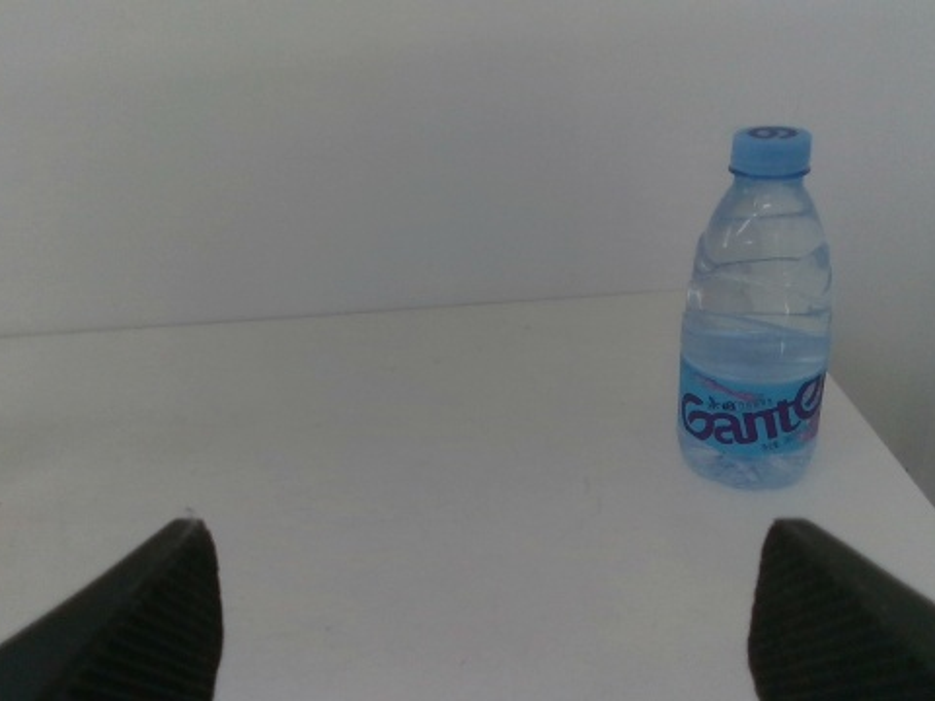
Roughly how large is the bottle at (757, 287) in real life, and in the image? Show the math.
Physical size ≈ 15.9 cm
Edge pixels: (748, 488), (765, 128)
Size in pixels = √((765 − 748)² + (488 − 128)²) = 360 px
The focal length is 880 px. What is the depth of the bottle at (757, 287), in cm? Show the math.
Distance = focal length × physical size / size in pixels = 880 × 15.9 / 360 = 38.9 cm
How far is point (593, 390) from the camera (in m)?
0.503
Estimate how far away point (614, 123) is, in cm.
56.2
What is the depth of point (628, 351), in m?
0.543
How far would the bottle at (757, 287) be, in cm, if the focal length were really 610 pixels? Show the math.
Distance = focal length × physical size / size in pixels = 610 × 15.9 / 360 = 26.9 cm
